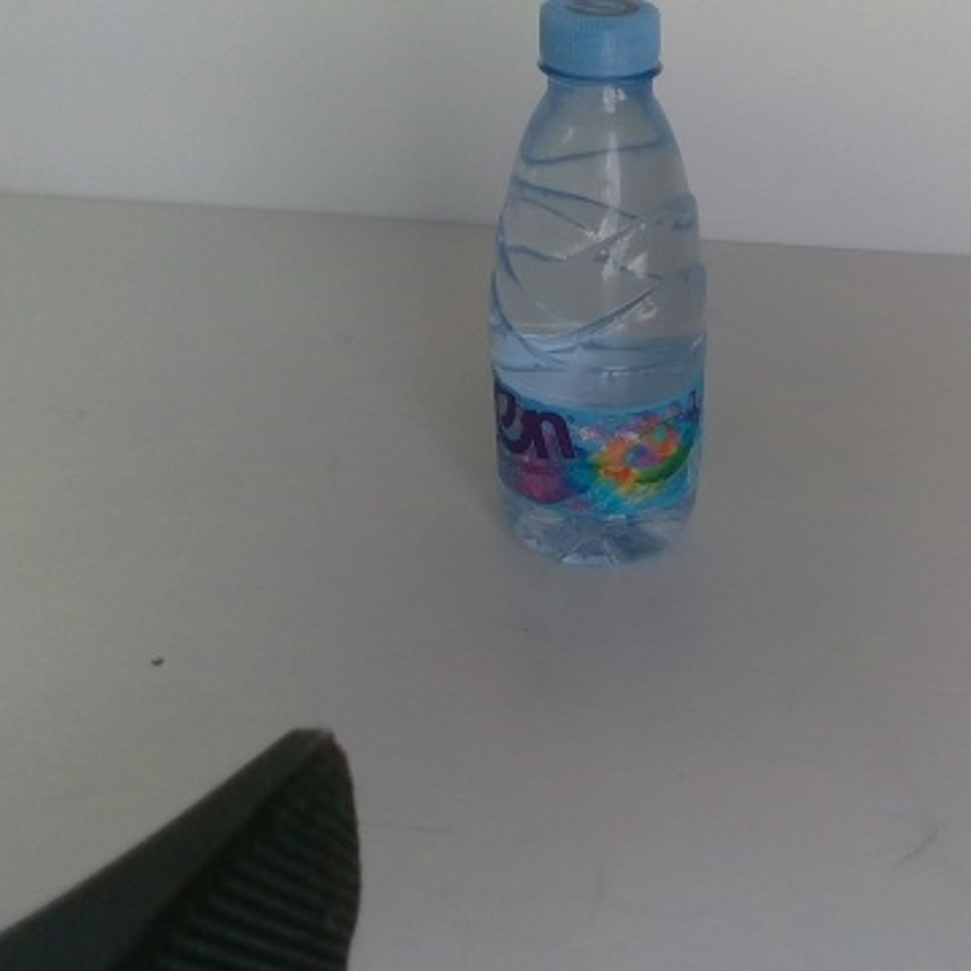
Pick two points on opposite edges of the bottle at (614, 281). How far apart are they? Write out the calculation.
Physical size ≈ 6.3 cm
Edge pixels: (492, 281), (705, 281)
Size in pixels = 705 − 492 = 213 px
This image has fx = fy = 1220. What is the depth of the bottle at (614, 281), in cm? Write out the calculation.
Depth = focal length × physical size / size in pixels = 1220 × 6.3 / 213 = 36.1 cm
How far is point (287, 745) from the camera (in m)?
0.11
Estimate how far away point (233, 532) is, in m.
0.40
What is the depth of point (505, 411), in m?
0.37
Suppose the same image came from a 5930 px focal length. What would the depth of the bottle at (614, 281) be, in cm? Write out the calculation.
Depth = focal length × physical size / size in pixels = 5930 × 6.3 / 213 = 175.4 cm
